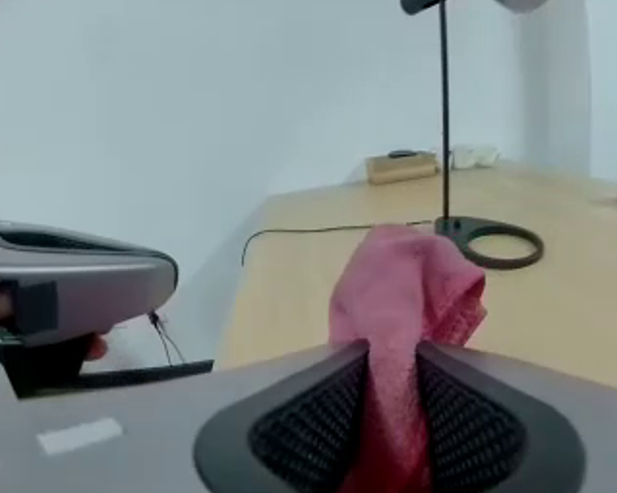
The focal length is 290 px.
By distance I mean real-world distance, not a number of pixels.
Q: How much is the distance from pixel (587, 321) to pixel (248, 115)?
A: 1094 mm.
Q: Pixel (565, 6) and pixel (587, 321): which is further from the camera?
A: Pixel (565, 6).
Q: Which is nearer in depth, pixel (478, 93) or pixel (573, 358)?
A: Pixel (573, 358).
Q: Give me the range from the camera to pixel (248, 115).
A: 1009 mm.
